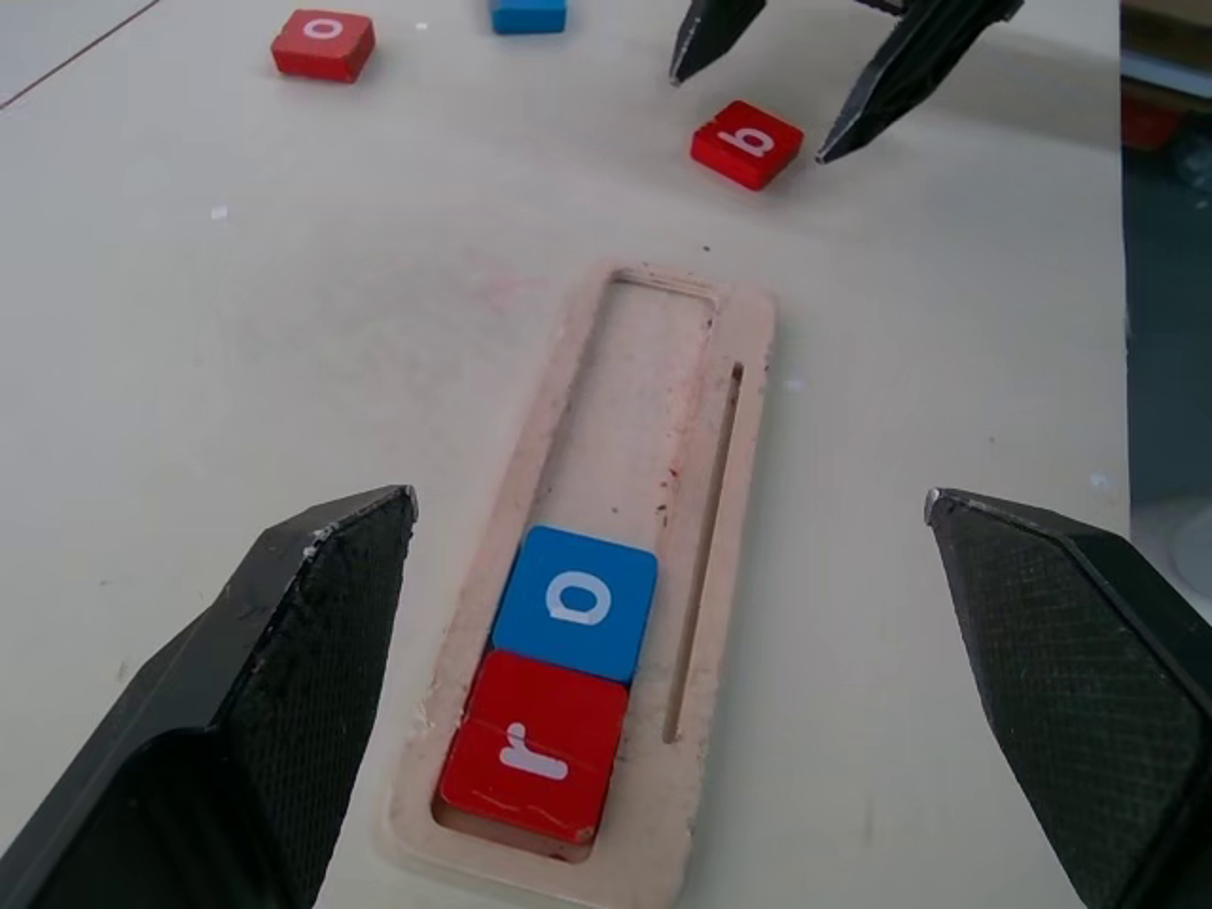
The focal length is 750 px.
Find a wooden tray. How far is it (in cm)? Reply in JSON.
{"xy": [637, 440], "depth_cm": 19.8}
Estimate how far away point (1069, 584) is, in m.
0.072
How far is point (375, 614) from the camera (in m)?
0.087
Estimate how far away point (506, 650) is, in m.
0.157
